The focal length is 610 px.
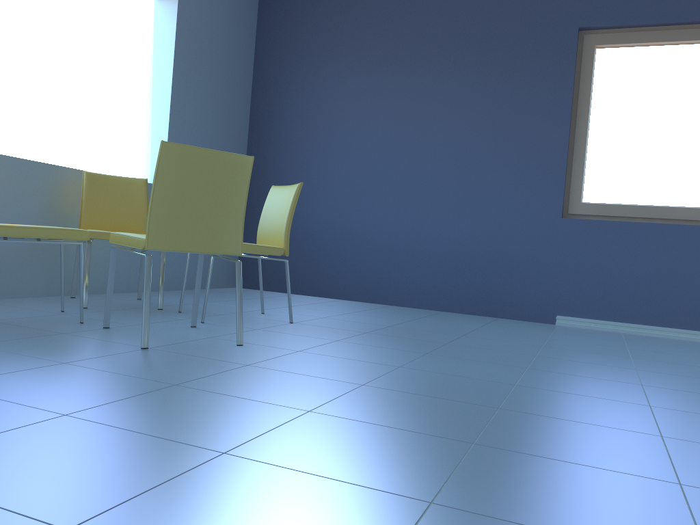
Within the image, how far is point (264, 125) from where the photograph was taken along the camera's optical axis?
4906 millimetres

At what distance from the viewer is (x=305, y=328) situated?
2.86 meters

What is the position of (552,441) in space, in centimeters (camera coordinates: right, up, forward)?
(45, -40, 135)

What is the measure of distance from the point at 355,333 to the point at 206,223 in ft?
3.23

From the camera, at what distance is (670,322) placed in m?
3.79

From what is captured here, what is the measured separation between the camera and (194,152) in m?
2.06

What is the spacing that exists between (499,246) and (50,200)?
2809mm

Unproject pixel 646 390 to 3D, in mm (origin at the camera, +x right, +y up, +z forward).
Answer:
(988, -428, 2022)

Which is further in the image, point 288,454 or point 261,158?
point 261,158

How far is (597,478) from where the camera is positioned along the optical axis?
1.13 metres

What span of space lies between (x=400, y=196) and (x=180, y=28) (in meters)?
1.91

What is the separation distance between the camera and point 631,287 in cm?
387

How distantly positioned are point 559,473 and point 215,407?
0.75m

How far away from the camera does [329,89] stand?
4.69 meters

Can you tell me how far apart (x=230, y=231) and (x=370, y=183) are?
245cm

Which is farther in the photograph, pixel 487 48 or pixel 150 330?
pixel 487 48

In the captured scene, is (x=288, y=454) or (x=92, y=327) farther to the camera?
(x=92, y=327)

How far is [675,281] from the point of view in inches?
149

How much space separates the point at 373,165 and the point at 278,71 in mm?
1141

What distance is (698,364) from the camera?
273 cm

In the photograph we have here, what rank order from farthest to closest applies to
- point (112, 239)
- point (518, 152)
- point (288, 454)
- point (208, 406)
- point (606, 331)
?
1. point (518, 152)
2. point (606, 331)
3. point (112, 239)
4. point (208, 406)
5. point (288, 454)

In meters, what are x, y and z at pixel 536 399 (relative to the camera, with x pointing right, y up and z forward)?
(0.54, -0.40, 1.76)

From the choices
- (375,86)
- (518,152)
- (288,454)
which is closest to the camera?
(288,454)
